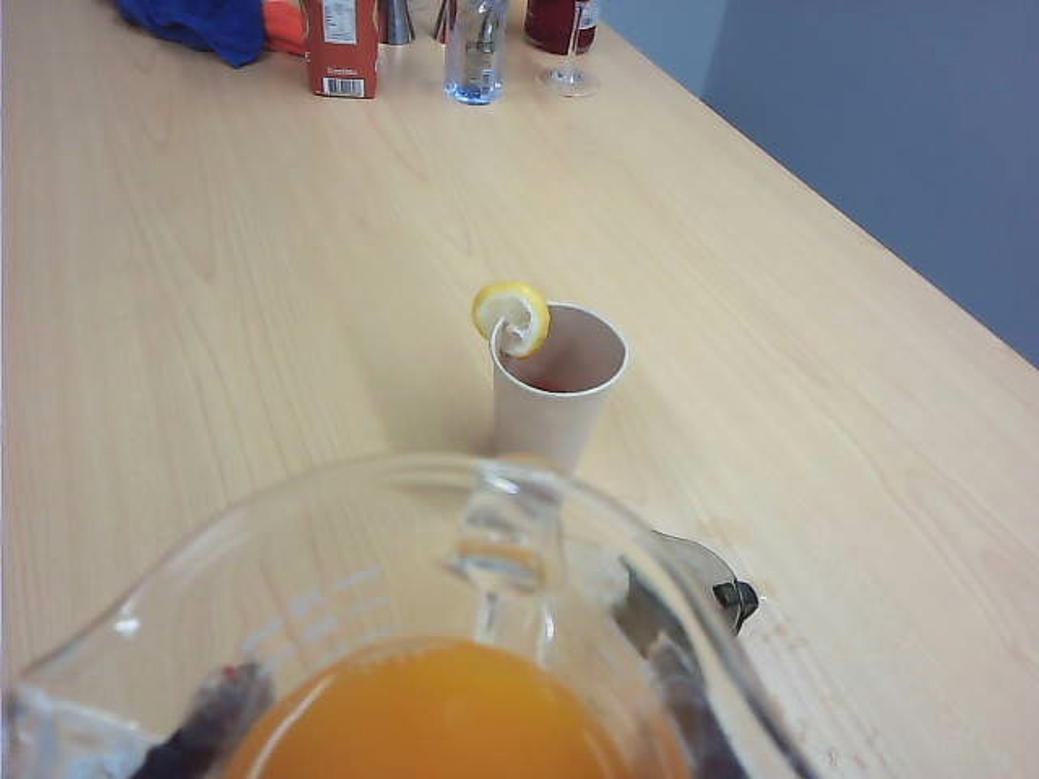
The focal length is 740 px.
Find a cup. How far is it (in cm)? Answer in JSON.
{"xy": [546, 401], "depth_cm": 37.4}
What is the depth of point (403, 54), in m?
0.860
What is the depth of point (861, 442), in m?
0.509
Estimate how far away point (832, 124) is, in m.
2.050
